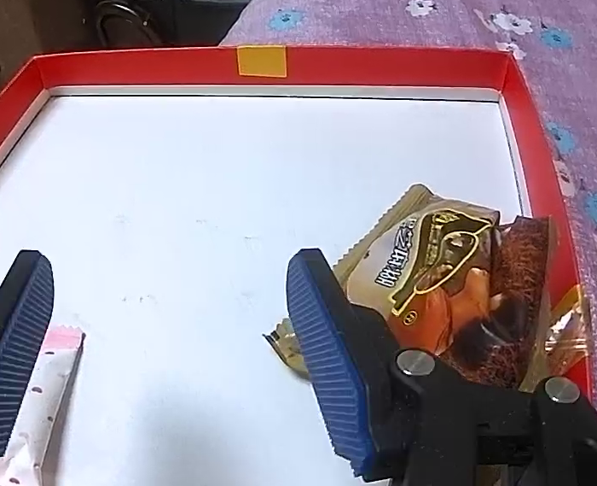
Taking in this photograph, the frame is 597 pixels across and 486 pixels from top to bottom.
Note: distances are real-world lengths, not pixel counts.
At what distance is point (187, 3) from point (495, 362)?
115.5cm

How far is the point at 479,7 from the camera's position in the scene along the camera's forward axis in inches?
12.18

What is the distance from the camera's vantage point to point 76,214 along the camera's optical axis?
8.47 inches

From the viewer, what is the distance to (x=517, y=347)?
113 millimetres

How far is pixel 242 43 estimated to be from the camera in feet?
0.986

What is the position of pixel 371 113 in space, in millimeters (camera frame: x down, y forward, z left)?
(-59, 242, -35)

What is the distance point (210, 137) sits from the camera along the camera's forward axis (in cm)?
23.9

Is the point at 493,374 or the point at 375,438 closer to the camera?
the point at 375,438

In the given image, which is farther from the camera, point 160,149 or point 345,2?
point 345,2

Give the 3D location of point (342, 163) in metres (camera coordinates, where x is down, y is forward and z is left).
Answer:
(-0.033, 0.224, -0.019)

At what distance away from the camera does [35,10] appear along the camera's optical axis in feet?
3.430

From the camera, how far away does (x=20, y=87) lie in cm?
24.4

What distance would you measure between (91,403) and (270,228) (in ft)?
0.307

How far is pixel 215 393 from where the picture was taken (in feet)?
0.542

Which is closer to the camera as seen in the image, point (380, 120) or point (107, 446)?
point (107, 446)

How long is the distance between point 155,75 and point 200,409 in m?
0.175

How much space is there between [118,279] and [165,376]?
47mm

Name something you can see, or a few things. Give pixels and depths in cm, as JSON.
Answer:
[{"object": "gold label", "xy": [460, 282], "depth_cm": 12.9}, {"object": "slim pink-and-white snack stick wrapper", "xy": [46, 406], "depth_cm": 15.0}, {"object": "shallow red-walled cardboard tray", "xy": [272, 61], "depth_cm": 24.1}]
